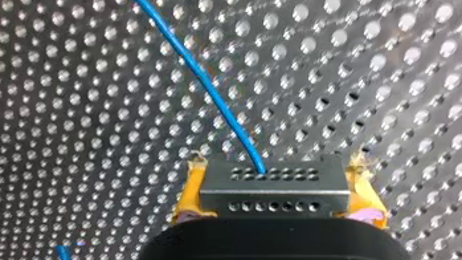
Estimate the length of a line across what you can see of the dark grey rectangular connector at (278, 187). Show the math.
Physical span ≈ 4.2 cm
Edges: (201, 187), (347, 187)
Apparent span = 347 - 201 = 146 px
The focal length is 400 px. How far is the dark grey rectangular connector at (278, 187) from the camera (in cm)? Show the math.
Distance = focal length × physical span / apparent span = 400 × 4.2 / 146 = 11.5 cm
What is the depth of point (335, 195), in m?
0.111
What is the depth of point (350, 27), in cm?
24.0
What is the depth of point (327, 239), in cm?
8.2
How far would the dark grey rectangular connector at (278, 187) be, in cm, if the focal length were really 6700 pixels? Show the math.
Distance = focal length × physical span / apparent span = 6700 × 4.2 / 146 = 192.7 cm
